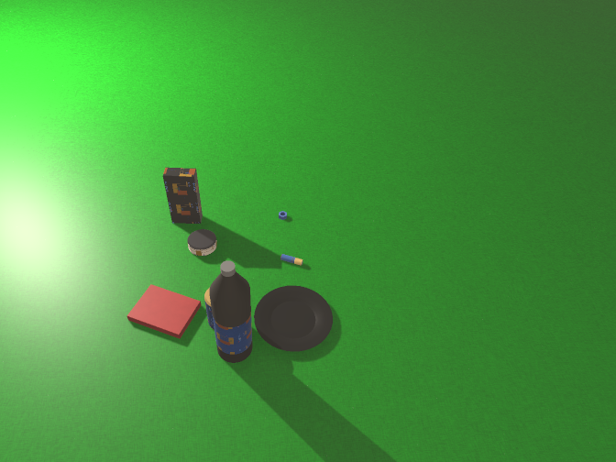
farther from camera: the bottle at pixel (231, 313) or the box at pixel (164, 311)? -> the box
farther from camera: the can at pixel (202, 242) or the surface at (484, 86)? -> the surface at (484, 86)
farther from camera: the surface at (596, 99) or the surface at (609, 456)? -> the surface at (596, 99)
